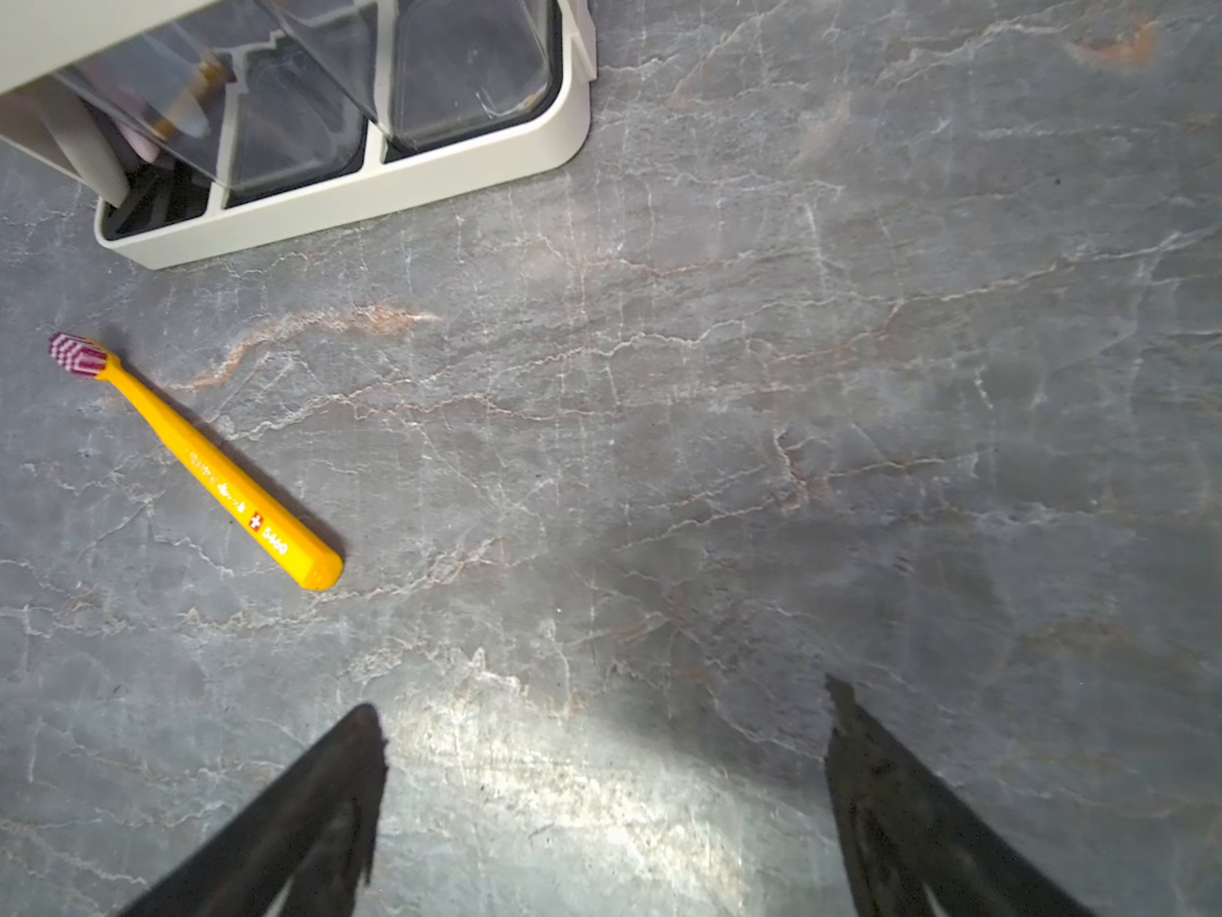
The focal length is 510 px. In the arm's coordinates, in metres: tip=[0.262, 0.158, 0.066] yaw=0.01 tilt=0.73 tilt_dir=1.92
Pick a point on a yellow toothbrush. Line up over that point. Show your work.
Yellow toothbrush: pixel (273, 526)
Going straight down, the gripper lands at: (659, 678)
Offset right in the image ~ -0.137 m
Offset up in the image ~ 0.041 m
Image right, in the arm's axes = (cos(yaw), sin(yaw)) = (cos(0.01), sin(0.01)) = (1.000, 0.010)
Image up, in the arm's axes = (-sin(yaw), cos(yaw)) = (-0.010, 1.000)
Move = offset right * image right + offset up * image up = -0.137 * (1.000, 0.010) + 0.041 * (-0.010, 1.000) = (-0.137, 0.040) m
Goal = tip + move = (0.262, 0.158) + (-0.137, 0.040) = (0.125, 0.198) m
Distance to move = sqrt((-0.137)**2 + 0.040**2) = 0.143 m
Lined up before moving (within 0.02 m)? 0.143 >= 0.02, so no
